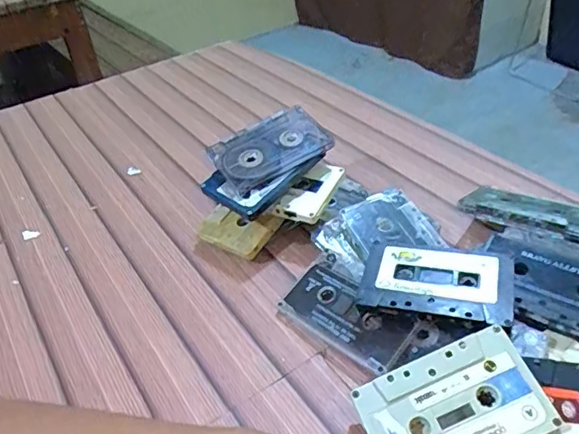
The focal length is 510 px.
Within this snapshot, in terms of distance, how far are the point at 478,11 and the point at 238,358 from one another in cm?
226.6

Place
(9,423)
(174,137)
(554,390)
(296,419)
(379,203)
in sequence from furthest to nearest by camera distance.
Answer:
(174,137) → (379,203) → (296,419) → (554,390) → (9,423)

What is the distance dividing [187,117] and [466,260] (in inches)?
24.74

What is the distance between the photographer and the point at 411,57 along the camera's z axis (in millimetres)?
2392

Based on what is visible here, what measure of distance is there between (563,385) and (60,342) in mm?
344

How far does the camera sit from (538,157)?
1.907 m

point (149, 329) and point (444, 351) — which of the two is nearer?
point (444, 351)

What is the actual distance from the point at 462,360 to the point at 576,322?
83 mm

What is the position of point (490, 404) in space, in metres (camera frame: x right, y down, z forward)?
(0.114, 0.106, 0.287)

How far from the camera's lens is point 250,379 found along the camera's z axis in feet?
1.136

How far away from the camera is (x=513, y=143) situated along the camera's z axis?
197.1 centimetres

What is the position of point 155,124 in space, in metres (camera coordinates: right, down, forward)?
(-0.221, -0.154, 0.839)

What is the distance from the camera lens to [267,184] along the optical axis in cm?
43.0

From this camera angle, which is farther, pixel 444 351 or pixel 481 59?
pixel 481 59

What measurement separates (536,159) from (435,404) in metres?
1.835

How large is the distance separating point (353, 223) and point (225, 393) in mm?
176

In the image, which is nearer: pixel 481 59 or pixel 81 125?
pixel 81 125

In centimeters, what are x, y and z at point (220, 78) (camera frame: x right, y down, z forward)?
(-11.8, -23.8, 87.1)

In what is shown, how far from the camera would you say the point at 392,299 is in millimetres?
342

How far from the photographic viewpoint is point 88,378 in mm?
351

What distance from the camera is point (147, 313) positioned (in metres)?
0.402

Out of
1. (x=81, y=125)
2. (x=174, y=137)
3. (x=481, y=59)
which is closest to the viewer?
(x=81, y=125)

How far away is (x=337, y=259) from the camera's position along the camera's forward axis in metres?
0.399
